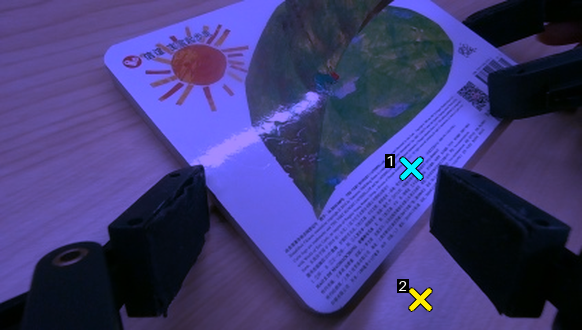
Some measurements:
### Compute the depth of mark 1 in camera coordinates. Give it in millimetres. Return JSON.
{"result_mm": 124}

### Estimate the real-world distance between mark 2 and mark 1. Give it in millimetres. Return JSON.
{"result_mm": 50}

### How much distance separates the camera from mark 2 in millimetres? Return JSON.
{"result_mm": 106}

